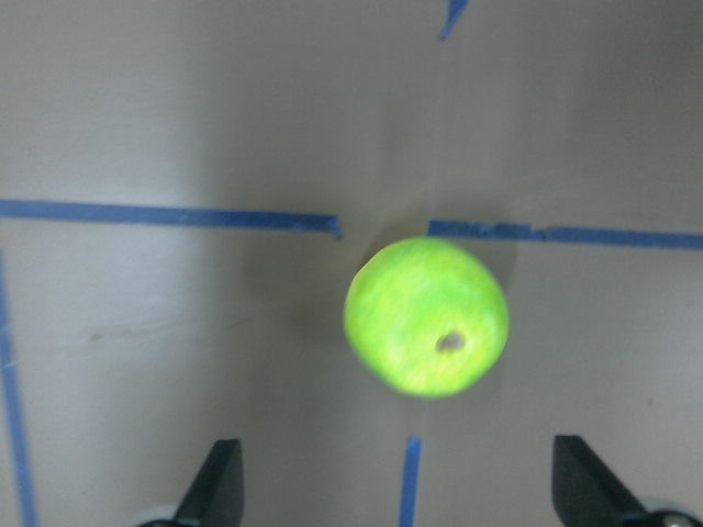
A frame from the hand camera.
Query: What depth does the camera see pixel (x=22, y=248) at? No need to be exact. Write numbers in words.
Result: Two hundred seventy-one millimetres.
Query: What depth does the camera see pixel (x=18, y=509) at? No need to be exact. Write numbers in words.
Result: Three hundred fourteen millimetres.
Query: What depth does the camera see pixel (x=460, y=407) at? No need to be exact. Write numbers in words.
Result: Three hundred seventeen millimetres.
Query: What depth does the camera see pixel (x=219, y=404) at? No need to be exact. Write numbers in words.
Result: Three hundred four millimetres.
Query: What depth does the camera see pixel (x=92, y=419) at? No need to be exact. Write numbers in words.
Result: Three hundred millimetres.
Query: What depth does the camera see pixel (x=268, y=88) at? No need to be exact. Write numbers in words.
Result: Two hundred fifty-nine millimetres.
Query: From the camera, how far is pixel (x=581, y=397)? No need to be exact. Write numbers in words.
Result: Three hundred twenty-one millimetres.
